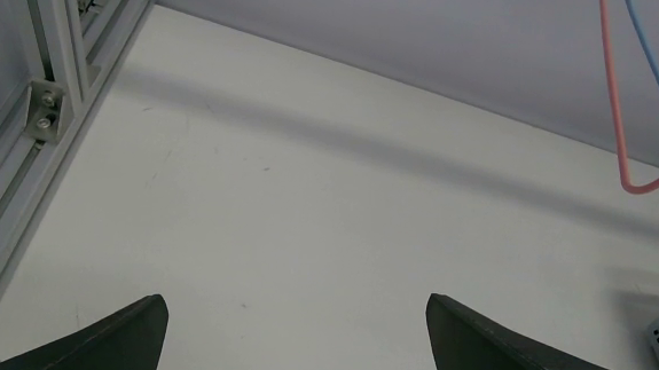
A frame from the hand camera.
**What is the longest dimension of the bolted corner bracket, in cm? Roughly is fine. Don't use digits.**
Six centimetres

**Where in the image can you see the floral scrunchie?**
Not in frame

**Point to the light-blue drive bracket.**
Not in the image

